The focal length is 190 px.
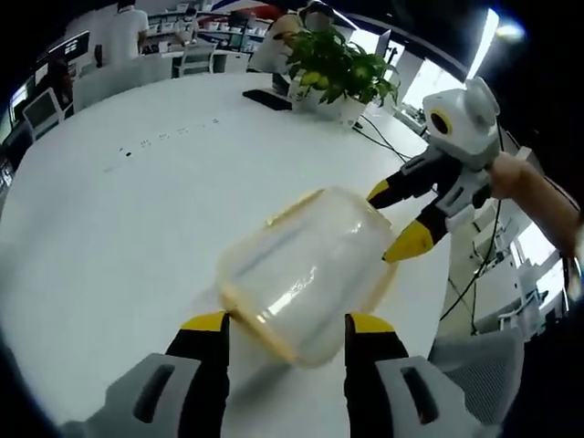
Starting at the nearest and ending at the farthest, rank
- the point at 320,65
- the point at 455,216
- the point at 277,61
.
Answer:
the point at 455,216 < the point at 320,65 < the point at 277,61

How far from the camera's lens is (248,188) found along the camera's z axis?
0.892ft

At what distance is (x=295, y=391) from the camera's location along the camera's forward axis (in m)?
0.14

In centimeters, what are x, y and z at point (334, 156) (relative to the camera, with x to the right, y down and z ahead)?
(10.1, -15.6, 41.1)

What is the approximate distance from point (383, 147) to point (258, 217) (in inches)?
22.64

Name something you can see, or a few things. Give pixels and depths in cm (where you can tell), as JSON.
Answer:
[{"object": "potted plant", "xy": [333, 68], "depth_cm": 41.3}, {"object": "black phone", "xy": [269, 99], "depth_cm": 52.1}, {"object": "white table", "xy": [119, 228]}, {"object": "clear plastic container", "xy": [306, 269]}]

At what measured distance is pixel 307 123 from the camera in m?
0.49

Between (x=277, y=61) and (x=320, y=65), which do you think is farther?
(x=277, y=61)

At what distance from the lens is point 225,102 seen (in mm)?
454

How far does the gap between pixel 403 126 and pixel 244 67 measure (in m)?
2.73

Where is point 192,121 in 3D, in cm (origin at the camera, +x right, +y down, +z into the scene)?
(-21.8, -23.2, 34.7)

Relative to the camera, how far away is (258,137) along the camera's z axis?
0.37 metres

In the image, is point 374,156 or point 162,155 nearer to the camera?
point 162,155

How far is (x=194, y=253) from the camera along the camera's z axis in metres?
0.19

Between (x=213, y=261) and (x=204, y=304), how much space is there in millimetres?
48

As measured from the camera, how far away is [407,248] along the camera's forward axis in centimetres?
14.6

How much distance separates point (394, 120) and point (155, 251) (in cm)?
159.0

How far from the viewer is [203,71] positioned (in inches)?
78.31
